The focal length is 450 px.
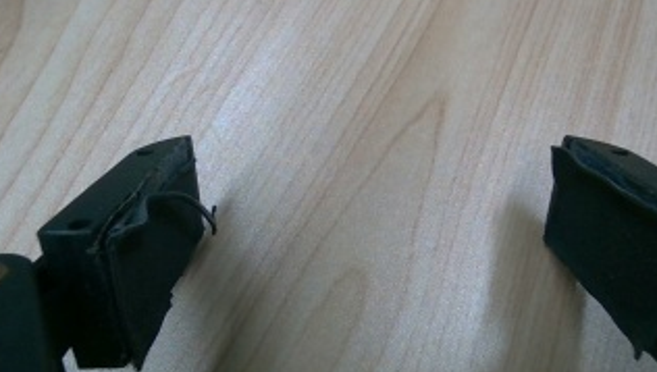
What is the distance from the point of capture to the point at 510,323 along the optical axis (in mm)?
92

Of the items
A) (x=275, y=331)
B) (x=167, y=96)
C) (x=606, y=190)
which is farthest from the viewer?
(x=167, y=96)

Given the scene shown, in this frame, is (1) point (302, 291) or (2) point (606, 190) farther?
(1) point (302, 291)

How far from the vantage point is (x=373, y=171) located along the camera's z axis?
10.6cm

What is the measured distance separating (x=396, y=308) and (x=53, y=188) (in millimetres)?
83

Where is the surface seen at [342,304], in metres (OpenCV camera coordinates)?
(0.003, 0.025, 0.095)

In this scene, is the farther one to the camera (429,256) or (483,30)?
(483,30)

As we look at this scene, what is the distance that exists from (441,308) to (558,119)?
0.057 m

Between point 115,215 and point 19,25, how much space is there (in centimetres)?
9.6

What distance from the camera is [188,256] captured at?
8.8cm

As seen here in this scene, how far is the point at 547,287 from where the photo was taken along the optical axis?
95 millimetres

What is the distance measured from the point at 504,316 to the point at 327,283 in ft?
0.122

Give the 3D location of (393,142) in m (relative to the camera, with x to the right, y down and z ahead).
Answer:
(0.016, -0.011, 0.109)

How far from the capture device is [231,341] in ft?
0.303

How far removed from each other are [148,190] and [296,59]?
0.062 metres

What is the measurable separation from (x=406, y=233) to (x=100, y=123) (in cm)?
8.0

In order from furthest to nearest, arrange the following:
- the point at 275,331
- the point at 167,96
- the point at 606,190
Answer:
the point at 167,96, the point at 275,331, the point at 606,190

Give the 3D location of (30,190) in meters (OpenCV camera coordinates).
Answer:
(-0.069, 0.001, 0.107)

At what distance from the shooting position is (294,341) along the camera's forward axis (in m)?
0.092

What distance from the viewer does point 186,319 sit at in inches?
3.71

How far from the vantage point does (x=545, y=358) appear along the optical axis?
8.9 centimetres

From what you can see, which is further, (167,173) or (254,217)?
(254,217)

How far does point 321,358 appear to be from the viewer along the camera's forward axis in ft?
0.297
